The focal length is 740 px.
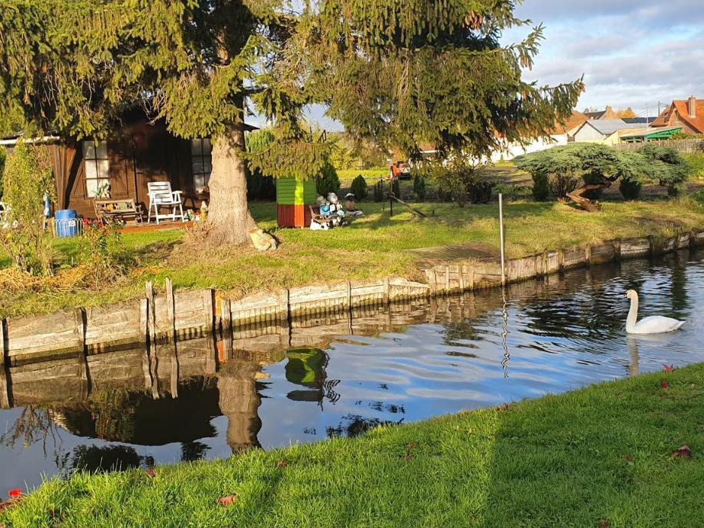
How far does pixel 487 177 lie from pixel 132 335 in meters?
28.9

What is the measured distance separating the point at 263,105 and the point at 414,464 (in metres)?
10.4

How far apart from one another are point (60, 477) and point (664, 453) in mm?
4659

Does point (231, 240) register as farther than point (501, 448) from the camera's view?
Yes

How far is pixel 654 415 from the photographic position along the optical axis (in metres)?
6.47

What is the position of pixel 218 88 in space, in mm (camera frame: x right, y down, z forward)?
(-2603, -3427, 14428)

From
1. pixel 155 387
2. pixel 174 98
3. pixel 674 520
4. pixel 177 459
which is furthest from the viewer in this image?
pixel 174 98

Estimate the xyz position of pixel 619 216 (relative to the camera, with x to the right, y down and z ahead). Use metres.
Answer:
(8.86, -1.57, 24.67)

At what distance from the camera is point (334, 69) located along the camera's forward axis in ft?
49.4

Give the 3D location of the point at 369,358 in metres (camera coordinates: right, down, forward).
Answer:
(0.26, 1.46, 11.50)

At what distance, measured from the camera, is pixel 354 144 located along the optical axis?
15968mm

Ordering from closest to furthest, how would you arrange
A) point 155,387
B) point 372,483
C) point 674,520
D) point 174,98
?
point 674,520
point 372,483
point 155,387
point 174,98

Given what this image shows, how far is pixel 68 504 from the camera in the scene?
513 cm

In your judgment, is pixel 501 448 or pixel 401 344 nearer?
pixel 501 448

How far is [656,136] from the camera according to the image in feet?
205

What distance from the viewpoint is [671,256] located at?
71.4 ft

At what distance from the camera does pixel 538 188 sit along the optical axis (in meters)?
29.7

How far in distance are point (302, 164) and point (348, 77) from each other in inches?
78.7

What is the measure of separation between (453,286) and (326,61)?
5563mm

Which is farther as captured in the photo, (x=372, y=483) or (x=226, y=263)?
(x=226, y=263)

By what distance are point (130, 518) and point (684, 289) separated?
14.5 meters

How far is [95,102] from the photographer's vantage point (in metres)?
17.5

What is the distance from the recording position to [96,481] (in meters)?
5.51
